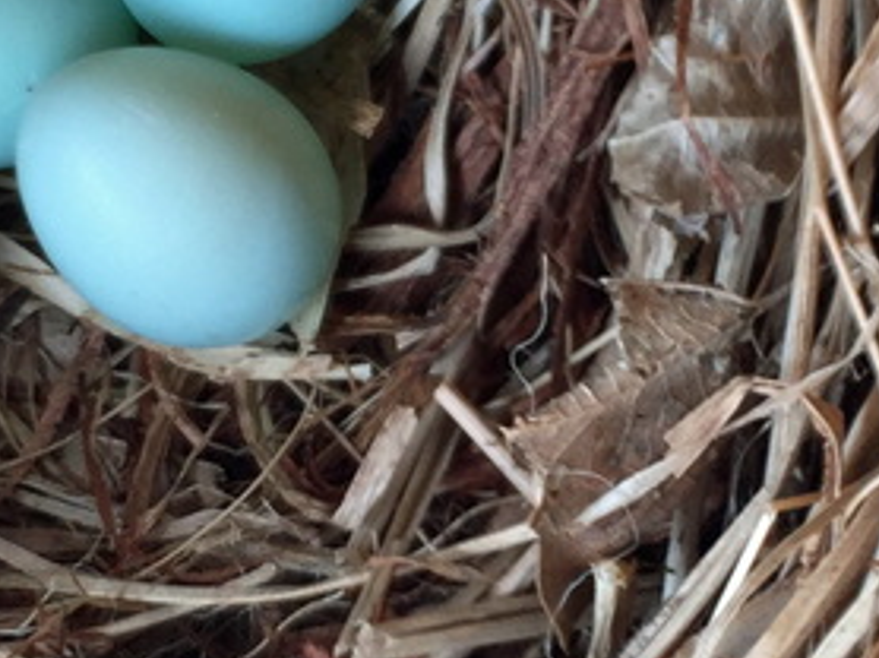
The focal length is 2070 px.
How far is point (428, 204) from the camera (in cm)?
12.5
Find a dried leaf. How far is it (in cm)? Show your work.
Pixel: (630, 425)
Opposite edges: (539, 583), (709, 292)
Apparent size = sqrt((709 - 539)^2 + (583 - 292)^2) = 337 px
Real size: about 1.7 cm
Depth = focal length * real size / apparent size = 2070 * 1.7 / 337 = 10.4 cm
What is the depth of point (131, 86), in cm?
11.2
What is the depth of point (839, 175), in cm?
9.7
